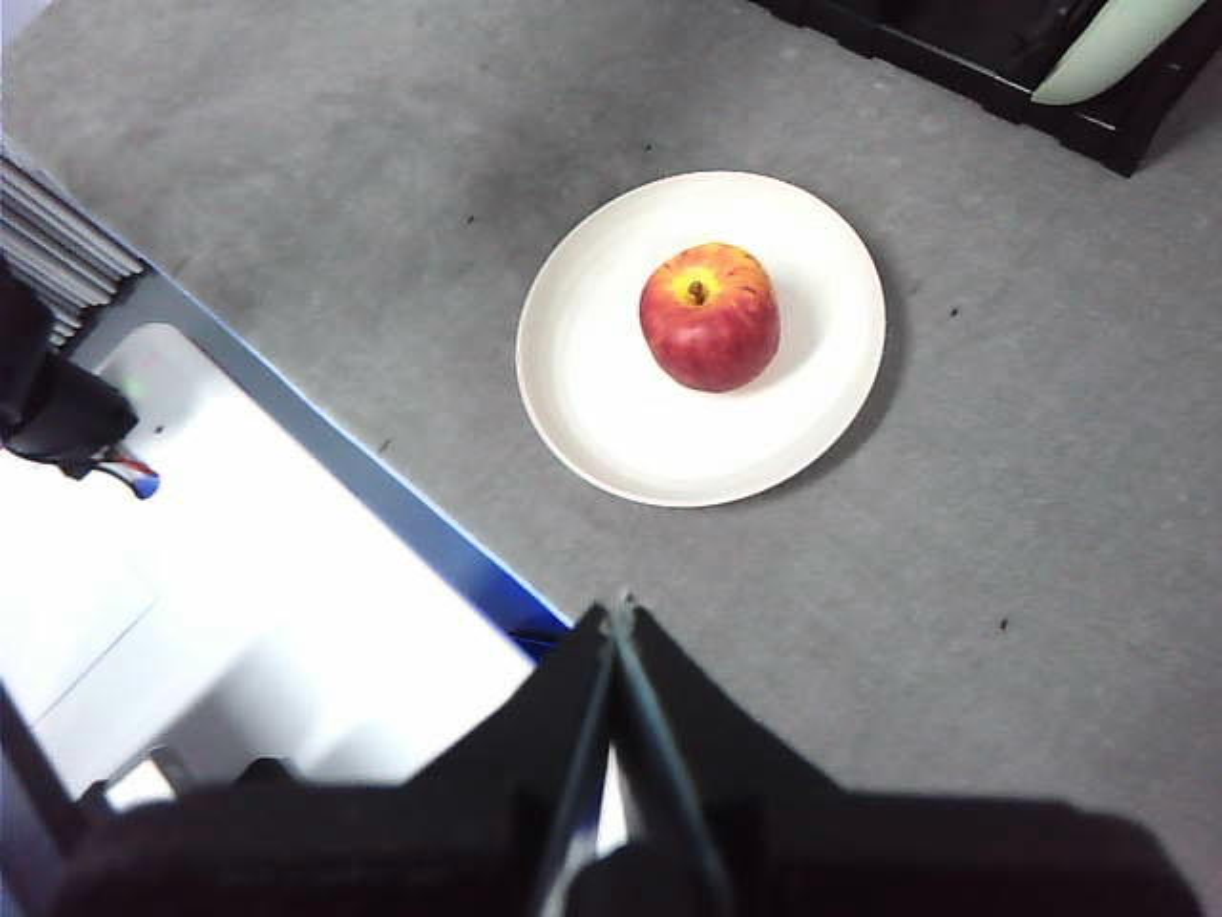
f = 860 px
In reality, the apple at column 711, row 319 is 6.6 centimetres wide.
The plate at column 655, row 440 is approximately 20.0 centimetres in width.
